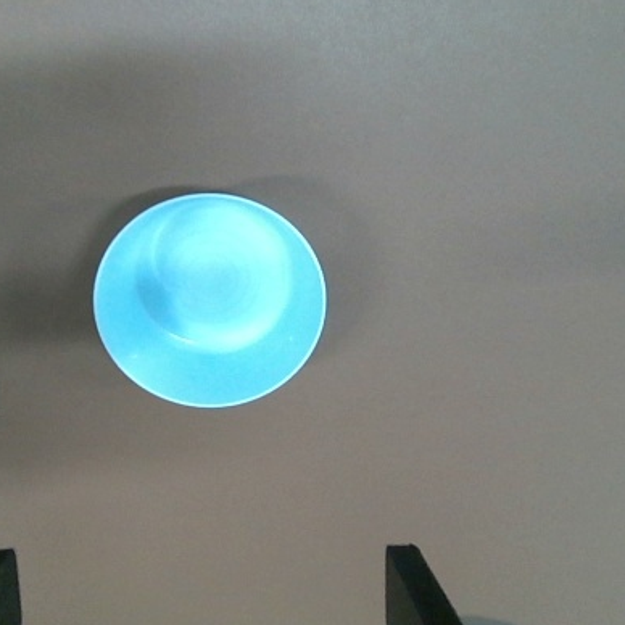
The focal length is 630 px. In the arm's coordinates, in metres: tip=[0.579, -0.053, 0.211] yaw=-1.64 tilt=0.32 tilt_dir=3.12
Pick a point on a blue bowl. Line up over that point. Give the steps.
Blue bowl: pixel (210, 289)
Going straight down, the gripper lands at: (213, 275)
Error right in the image ≈ -0.001 m
Error up in the image ≈ -0.008 m
Image right, in the arm's axes = (cos(yaw), sin(yaw)) = (cos(-1.64), sin(-1.64)) = (-0.069, -0.998)
Image up, in the arm's axes = (-sin(yaw), cos(yaw)) = (0.998, -0.069)
Move = error right × image right + error up × image up = -0.001 × (-0.069, -0.998) + (-0.008) × (0.998, -0.069) = (-0.008, 0.002) m
New position = tip + move = (0.579, -0.053) + (-0.008, 0.002) = (0.571, -0.051) m
Length of the move = √((-0.008)² + 0.002²) = 0.008 m
Lined up to begin with (within 0.02 m)? 0.008 < 0.02, so yes
